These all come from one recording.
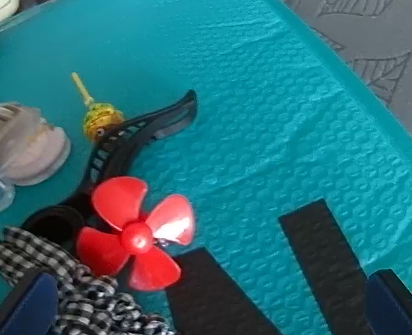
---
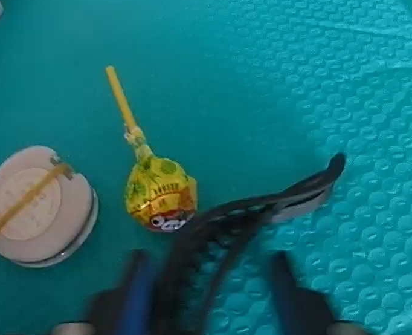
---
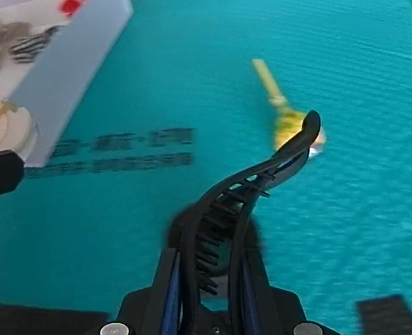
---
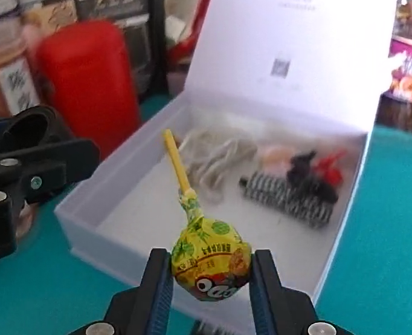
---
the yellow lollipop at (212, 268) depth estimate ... 10.4 cm
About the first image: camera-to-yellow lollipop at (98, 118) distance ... 21.5 cm
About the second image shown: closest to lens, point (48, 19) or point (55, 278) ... point (55, 278)
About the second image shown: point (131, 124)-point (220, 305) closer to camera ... point (220, 305)
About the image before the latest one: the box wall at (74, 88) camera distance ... 27.0 cm
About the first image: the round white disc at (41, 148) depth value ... 22.4 cm
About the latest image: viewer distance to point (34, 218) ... 34.4 cm
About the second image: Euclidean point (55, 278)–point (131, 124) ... 6.9 cm
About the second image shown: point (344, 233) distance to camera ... 12.7 cm
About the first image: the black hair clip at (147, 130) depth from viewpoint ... 21.2 cm
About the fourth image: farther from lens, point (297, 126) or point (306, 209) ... point (297, 126)
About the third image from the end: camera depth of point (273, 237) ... 13.2 cm
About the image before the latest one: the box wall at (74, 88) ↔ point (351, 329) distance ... 24.6 cm
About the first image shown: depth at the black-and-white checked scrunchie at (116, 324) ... 12.4 cm
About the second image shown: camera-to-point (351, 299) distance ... 11.4 cm
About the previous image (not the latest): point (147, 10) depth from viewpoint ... 36.3 cm
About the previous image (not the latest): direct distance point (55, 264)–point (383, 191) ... 18.1 cm
